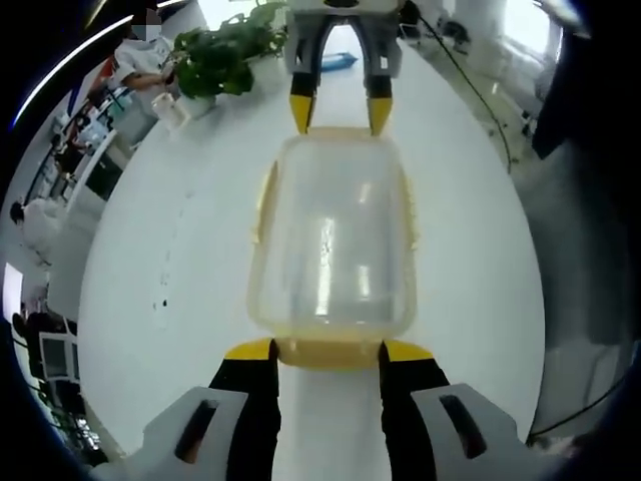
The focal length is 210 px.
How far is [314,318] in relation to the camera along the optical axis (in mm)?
175

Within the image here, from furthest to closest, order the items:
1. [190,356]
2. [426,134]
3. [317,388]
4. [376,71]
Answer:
1. [426,134]
2. [190,356]
3. [317,388]
4. [376,71]

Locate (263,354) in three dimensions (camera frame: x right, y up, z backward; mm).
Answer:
(-30, -54, -88)

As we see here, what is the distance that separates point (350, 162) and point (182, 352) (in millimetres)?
346

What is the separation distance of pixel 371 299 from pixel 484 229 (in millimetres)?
201

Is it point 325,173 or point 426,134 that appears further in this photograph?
point 426,134

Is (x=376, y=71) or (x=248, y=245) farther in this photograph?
(x=248, y=245)

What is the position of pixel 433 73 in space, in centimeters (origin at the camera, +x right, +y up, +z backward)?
(32.7, 51.5, -43.7)

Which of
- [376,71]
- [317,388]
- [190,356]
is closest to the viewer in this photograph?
[376,71]

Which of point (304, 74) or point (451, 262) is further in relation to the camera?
point (451, 262)

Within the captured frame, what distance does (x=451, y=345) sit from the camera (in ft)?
0.624

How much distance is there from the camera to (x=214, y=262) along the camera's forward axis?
0.912ft

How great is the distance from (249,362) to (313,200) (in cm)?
16.7

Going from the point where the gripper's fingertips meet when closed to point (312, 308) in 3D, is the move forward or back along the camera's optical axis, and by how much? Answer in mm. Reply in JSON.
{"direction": "forward", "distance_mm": 54}

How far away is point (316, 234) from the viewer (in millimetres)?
202

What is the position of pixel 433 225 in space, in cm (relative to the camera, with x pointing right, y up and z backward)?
(13.9, 2.0, -25.2)

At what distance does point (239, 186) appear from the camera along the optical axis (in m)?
0.330

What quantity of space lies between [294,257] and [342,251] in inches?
1.73

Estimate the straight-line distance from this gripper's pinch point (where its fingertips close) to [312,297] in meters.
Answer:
0.058

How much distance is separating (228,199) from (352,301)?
10.32 inches

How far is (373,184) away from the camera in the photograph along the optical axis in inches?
8.70

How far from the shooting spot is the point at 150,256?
0.308 metres

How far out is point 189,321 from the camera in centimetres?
24.5

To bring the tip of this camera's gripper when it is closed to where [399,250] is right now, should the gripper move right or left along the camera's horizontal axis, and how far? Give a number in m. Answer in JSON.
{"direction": "right", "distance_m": 0.071}

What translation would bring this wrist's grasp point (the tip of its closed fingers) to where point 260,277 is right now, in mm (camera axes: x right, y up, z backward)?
(-58, 17, -64)

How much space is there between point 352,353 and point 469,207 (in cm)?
26.4

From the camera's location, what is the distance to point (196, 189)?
351 mm
